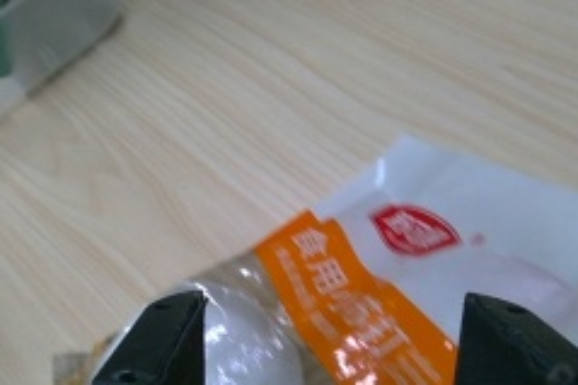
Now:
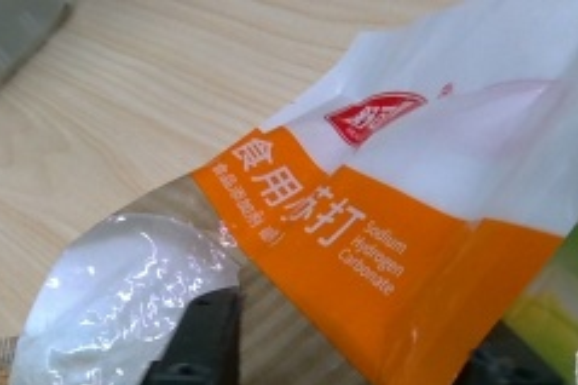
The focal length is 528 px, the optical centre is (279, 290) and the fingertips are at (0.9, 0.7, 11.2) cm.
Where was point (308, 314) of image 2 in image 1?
out of view
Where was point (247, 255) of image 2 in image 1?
[302, 338]
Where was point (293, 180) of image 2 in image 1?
[341, 273]
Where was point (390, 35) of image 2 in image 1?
[429, 149]
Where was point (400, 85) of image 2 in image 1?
[436, 208]
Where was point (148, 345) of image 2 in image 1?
out of view
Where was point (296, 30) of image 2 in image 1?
[343, 111]
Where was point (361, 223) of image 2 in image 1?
[405, 346]
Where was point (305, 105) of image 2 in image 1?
[351, 194]
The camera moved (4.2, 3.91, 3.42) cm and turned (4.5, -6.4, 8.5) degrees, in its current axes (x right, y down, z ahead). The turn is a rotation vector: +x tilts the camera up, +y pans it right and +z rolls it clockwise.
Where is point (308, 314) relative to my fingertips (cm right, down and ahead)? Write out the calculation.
Same point in image 1: out of view, so can't triangulate
Depth by eye ~ 11.9 cm
Right of the camera = (x - centre x) * depth / focal length = (308 - 279) * 11.9 / 528 = 0.7 cm
Down from the camera = (y - centre y) * depth / focal length = (314 - 290) * 11.9 / 528 = 0.5 cm
From the fingertips = (right, down, depth) - fingertips = (0.7, 0.5, 11.9) - (0.9, 0.7, 11.2) = (-0.2, -0.2, 0.7) cm
Would the fingertips close on that exact spot? maybe
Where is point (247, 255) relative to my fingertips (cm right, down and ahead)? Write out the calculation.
Same point in image 1: (302, 338)
Lens distortion: small
With the camera's turn undone = (302, 338) rotated by (-4.5, 6.4, -8.5) degrees = (372, 372)
Disparity in x = 372 - 247 = 125 px
Pixels from centre = 372 - 279 = 93 px
Depth = (focal length * move right - pixels from centre * move ahead) / disparity = (528 * 4.2 - 93 * 3.42) / 125 = (2217.6 - 318.06) / 125 = 1899.54 / 125 = 15.2 cm
Right of the camera = (x - centre x) * depth / focal length = (247 - 279) * 15.2 / 528 = -0.9 cm
Down from the camera = (y - centre y) * depth / focal length = (255 - 290) * 15.2 / 528 = -1.0 cm
From the fingertips = (right, down, depth) - fingertips = (-0.9, -1.0, 15.2) - (0.9, 0.7, 11.2) = (-1.8, -1.7, 4.0) cm
Would the fingertips close on that exact spot? no
